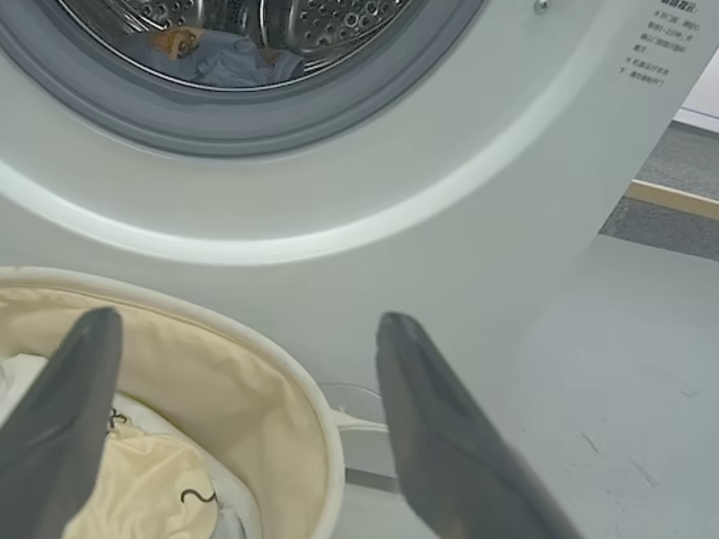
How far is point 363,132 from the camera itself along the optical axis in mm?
420

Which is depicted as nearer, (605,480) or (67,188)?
(67,188)

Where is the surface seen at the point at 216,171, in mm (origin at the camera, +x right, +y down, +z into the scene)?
(-99, -67, 433)

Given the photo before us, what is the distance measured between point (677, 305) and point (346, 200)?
86.8 cm

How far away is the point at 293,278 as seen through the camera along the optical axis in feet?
1.523

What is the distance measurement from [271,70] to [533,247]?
0.700 ft

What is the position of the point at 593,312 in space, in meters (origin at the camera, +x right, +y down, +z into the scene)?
(0.348, 0.065, 1.036)

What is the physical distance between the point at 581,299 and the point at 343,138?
73.2cm

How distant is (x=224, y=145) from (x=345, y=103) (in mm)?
84

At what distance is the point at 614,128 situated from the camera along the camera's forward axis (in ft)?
1.330

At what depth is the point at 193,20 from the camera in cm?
44.3

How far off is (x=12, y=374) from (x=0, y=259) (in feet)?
0.279

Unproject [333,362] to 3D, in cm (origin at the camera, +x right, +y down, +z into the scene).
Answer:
(-2.3, 7.4, 52.0)

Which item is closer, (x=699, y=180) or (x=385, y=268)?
(x=385, y=268)

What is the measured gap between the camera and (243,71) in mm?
431

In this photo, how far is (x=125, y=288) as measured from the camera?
45.2 centimetres

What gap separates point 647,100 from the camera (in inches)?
15.59

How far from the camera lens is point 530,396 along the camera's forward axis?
82.9 cm

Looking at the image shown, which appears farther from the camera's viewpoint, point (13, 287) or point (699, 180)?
point (699, 180)

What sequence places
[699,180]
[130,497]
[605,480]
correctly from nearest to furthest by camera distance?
[130,497]
[605,480]
[699,180]

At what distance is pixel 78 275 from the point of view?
445mm

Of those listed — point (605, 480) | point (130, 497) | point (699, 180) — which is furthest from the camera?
point (699, 180)

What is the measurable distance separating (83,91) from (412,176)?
22.1 cm
